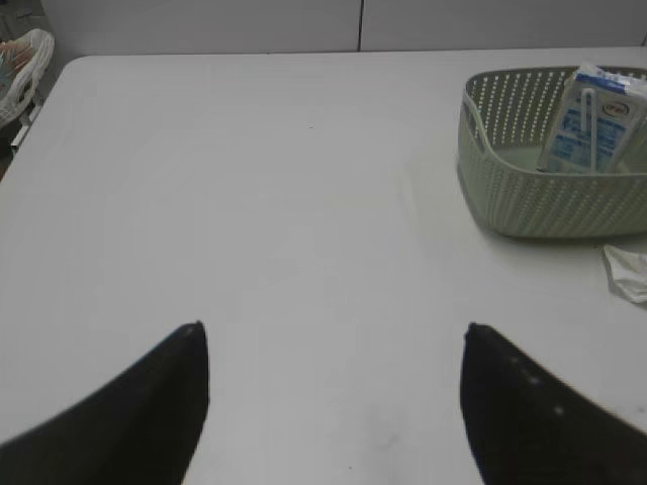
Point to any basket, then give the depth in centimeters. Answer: (536, 197), 43 centimeters
